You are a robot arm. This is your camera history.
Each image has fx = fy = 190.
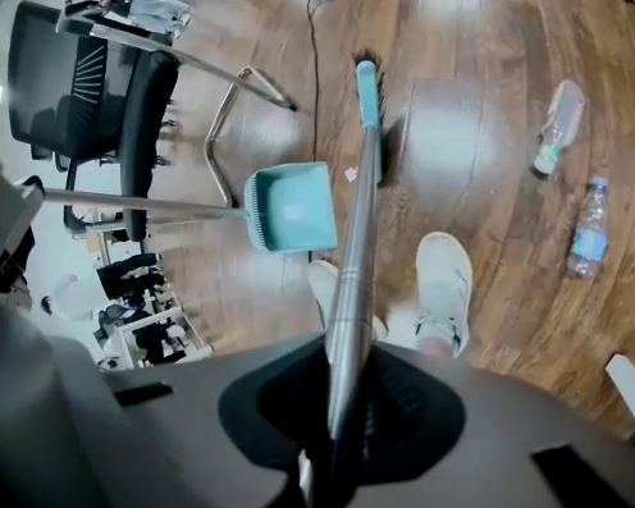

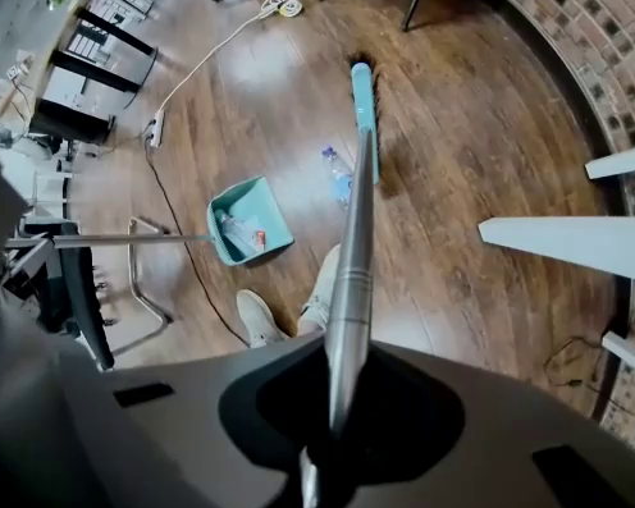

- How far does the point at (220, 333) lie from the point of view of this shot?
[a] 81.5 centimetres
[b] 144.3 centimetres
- a
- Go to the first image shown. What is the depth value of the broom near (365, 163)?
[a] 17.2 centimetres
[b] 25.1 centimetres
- a
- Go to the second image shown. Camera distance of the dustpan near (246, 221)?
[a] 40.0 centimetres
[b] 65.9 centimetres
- b
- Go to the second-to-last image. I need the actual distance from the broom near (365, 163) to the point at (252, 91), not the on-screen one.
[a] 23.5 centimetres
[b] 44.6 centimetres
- b
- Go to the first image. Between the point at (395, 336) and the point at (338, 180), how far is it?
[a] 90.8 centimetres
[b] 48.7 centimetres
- b
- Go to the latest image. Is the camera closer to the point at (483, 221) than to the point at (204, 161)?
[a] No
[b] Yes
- b
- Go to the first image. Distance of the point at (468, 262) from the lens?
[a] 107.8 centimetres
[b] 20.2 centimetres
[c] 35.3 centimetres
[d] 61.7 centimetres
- c
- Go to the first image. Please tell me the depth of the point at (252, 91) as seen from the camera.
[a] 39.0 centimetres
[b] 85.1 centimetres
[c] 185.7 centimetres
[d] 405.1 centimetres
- a
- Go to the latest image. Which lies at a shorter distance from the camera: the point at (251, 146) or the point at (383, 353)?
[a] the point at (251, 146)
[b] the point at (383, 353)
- b
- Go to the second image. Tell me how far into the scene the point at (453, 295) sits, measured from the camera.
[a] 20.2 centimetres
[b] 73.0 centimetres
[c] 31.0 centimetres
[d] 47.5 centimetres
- d
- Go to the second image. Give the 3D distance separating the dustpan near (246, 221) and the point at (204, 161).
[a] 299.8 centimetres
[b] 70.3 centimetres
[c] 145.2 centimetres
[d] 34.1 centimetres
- d
